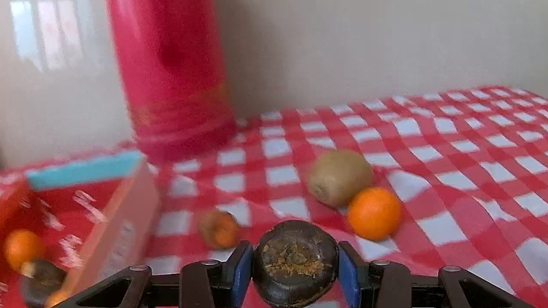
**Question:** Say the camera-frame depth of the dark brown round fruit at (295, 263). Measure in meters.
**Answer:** Roughly 0.128 m from the viewpoint.

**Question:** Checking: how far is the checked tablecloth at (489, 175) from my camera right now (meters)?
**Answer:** The depth is 0.284 m.

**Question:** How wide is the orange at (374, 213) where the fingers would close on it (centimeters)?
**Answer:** It's about 4.0 cm across.

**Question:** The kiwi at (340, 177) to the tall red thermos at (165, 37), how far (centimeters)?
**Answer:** Best guess: 23.9 cm.

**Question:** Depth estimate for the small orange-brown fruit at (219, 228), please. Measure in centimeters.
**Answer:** Depth: 23.0 cm.

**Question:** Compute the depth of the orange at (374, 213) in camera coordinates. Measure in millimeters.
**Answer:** Close to 217 mm.

